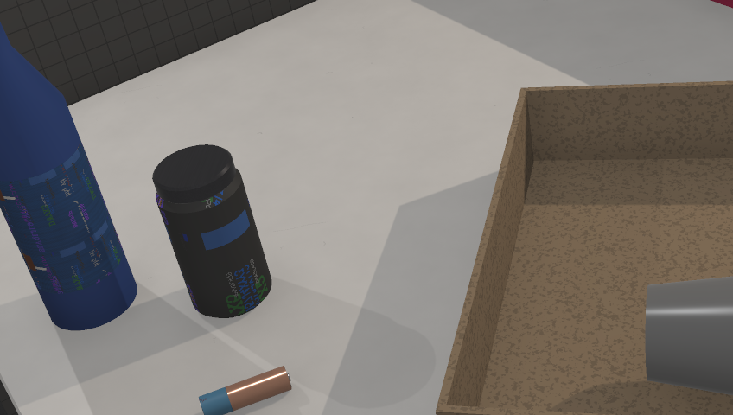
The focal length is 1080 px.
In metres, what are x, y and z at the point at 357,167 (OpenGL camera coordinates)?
(-0.009, 0.038, -1.019)

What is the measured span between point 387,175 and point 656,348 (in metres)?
0.381

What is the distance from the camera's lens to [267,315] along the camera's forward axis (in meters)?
0.864

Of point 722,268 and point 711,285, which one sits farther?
point 722,268

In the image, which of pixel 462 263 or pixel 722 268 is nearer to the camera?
pixel 722 268

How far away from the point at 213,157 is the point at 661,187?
372 mm

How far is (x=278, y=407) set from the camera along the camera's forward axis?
0.777 m

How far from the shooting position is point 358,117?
1096 mm

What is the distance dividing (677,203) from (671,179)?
0.035 metres

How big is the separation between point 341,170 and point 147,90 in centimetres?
32.5

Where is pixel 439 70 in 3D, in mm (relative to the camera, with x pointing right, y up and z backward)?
(77, 145, -1146)

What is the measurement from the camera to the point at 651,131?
3.030 feet

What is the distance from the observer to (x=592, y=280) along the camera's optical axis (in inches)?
32.42

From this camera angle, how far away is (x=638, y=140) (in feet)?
3.056

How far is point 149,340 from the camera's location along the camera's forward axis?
2.838ft

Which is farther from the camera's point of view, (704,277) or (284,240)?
(284,240)

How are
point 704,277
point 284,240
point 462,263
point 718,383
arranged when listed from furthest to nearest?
point 284,240
point 462,263
point 704,277
point 718,383

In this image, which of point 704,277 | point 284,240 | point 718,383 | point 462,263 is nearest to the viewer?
point 718,383

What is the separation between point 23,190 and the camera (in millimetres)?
812

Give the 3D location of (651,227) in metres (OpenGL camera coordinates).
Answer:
(0.227, -0.016, -0.863)

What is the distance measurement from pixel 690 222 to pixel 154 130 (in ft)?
1.870

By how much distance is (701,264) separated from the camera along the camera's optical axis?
0.816m

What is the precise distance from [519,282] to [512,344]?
70mm
